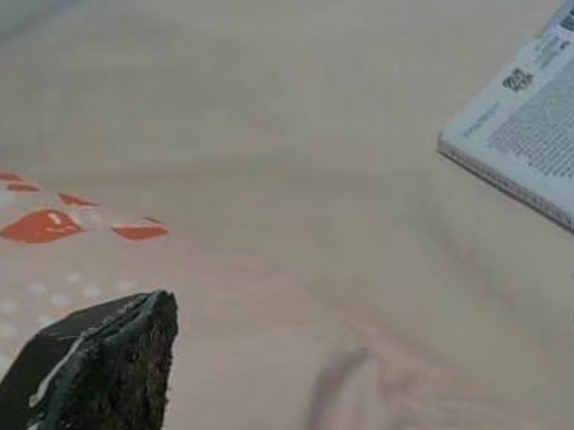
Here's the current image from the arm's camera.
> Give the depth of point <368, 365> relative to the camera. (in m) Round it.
I'd say 0.22 meters.
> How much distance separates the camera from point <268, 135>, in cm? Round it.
About 50 centimeters from the camera.
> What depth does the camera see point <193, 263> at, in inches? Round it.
Looks like 10 inches.
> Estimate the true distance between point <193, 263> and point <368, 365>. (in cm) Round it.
It's about 8 centimeters.
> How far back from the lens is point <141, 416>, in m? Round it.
0.10 meters from the camera.
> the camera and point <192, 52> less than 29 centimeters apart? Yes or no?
No
